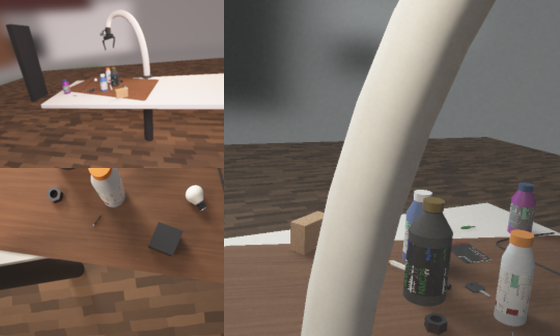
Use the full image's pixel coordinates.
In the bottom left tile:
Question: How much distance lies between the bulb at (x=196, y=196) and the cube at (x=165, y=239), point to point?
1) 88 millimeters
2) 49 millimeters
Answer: 1)

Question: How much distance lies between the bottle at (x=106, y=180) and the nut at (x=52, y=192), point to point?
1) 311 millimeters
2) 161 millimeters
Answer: 2)

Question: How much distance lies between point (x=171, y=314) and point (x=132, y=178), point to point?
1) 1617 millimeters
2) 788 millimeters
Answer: 2)

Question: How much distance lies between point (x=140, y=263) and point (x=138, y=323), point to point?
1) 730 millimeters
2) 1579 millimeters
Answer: 1)

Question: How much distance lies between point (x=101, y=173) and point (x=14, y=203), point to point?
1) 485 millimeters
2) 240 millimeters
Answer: 2)

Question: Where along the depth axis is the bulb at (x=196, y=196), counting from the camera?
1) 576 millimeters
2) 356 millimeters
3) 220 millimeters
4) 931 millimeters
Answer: 2)

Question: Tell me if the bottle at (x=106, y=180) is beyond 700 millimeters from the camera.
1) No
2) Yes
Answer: 1)

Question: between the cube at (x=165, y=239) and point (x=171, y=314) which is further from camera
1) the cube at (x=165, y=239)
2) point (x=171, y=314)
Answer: 2)

